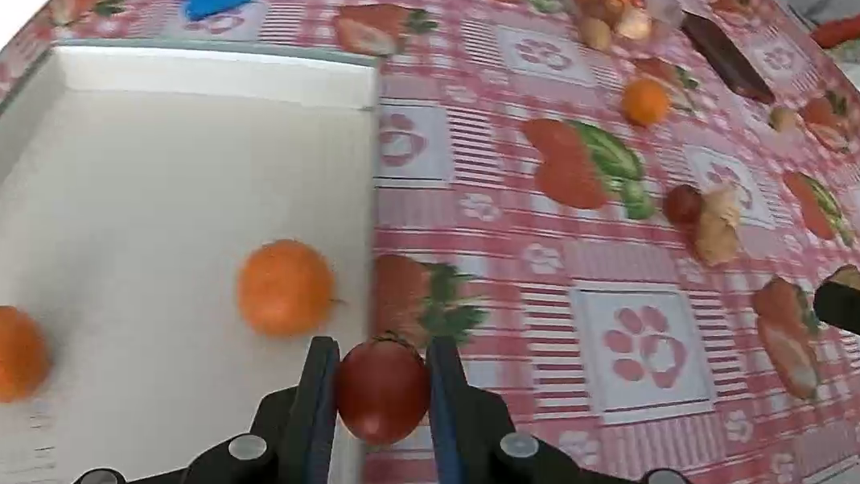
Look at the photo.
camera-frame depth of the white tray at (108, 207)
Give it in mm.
The depth is 214 mm.

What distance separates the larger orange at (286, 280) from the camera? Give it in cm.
Depth: 17.2 cm.

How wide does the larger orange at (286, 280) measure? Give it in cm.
Somewhere near 3.5 cm.

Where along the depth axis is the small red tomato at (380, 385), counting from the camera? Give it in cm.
Somewhere near 10.6 cm.

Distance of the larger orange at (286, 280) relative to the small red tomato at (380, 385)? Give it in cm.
roughly 7.5 cm

